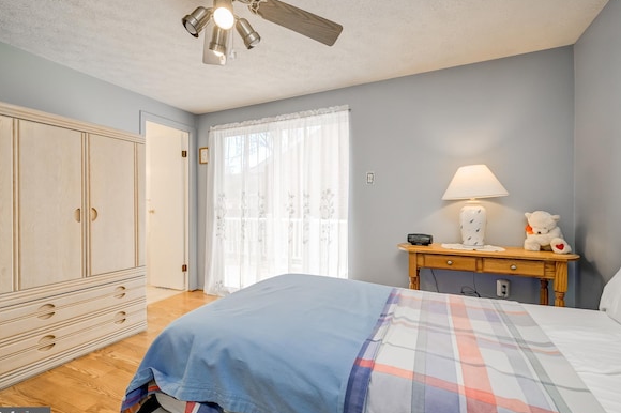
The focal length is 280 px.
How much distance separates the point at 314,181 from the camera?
122 inches

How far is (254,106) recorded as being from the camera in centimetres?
347

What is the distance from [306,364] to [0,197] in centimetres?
221

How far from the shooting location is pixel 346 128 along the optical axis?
293 centimetres

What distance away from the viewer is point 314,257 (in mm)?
3089

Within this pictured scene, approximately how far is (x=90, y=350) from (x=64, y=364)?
0.57ft

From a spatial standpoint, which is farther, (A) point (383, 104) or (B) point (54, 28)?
(A) point (383, 104)

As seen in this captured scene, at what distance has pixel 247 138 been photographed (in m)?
3.47

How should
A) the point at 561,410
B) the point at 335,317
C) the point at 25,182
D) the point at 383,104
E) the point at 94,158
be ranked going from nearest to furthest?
the point at 561,410 → the point at 335,317 → the point at 25,182 → the point at 94,158 → the point at 383,104

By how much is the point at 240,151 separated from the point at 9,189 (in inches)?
81.5

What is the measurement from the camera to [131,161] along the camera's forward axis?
2562 mm

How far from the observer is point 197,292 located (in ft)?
12.4

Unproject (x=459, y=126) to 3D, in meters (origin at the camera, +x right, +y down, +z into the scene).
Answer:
(1.36, -0.73, 2.49)

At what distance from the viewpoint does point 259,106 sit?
344 centimetres

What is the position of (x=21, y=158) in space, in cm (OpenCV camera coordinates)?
(-191, -32, 191)

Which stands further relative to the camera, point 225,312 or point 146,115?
point 146,115

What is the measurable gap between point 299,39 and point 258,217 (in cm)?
201

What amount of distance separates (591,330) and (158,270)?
14.5 feet

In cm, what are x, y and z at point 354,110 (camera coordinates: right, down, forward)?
(47, -101, 292)

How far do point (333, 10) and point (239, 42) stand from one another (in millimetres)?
803

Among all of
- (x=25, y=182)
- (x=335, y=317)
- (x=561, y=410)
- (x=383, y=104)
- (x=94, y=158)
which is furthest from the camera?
(x=383, y=104)

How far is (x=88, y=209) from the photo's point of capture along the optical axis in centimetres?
226

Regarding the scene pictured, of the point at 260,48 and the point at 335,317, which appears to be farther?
the point at 260,48
